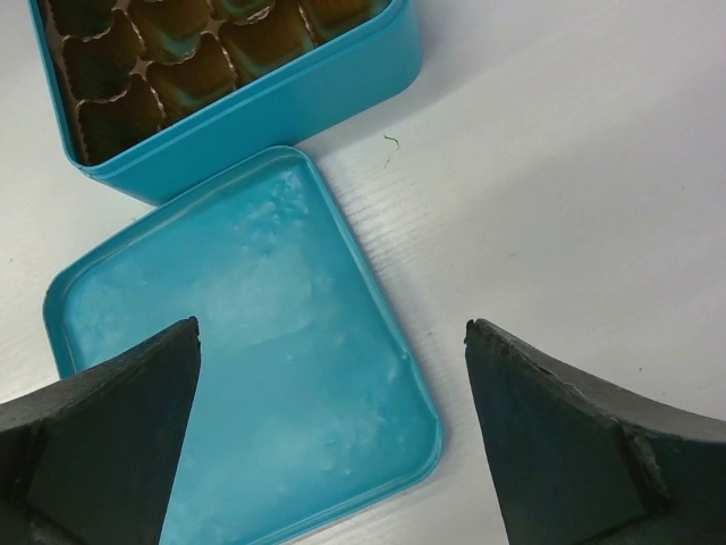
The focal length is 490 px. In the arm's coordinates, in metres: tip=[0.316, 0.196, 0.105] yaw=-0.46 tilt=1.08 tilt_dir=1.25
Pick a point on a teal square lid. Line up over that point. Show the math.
Teal square lid: at (312, 437)
Going straight down, the gripper lands at: (379, 341)
Offset right in the image: about -0.035 m
Offset up in the image: about -0.047 m
Image right, in the arm's axes = (cos(yaw), sin(yaw)) = (cos(-0.46), sin(-0.46)) = (0.896, -0.444)
Image up, in the arm's axes = (-sin(yaw), cos(yaw)) = (0.444, 0.896)
Move = offset right * image right + offset up * image up = -0.035 * (0.896, -0.444) + (-0.047) * (0.444, 0.896) = (-0.052, -0.027) m
Goal = tip + move = (0.316, 0.196) + (-0.052, -0.027) = (0.264, 0.169) m
Distance to move = sqrt((-0.052)^2 + (-0.027)^2) = 0.059 m
Lined up to begin with (within 0.02 m)? 0.059 >= 0.02, so no
